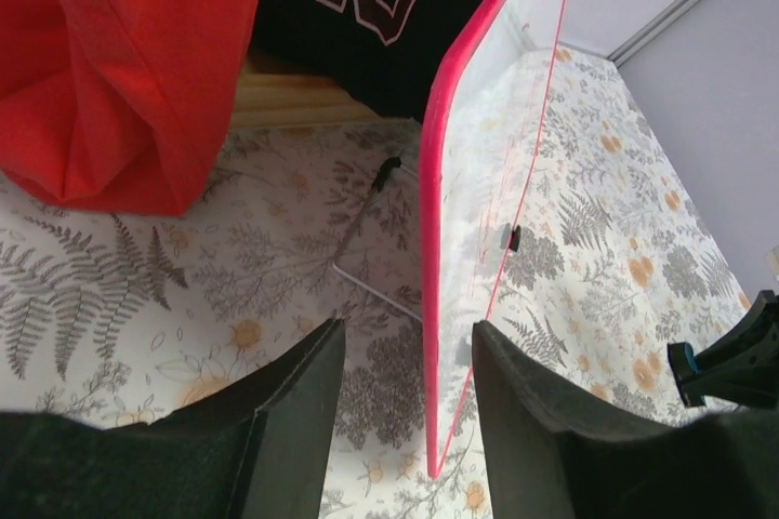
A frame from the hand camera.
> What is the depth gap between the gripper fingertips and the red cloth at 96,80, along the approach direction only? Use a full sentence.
Along where the gripper points, the separation between its tips and the red cloth at 96,80 is 11.8cm.
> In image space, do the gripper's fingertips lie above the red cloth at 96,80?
No.
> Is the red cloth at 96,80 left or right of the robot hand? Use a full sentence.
Relative to the gripper, the red cloth at 96,80 is on the left.
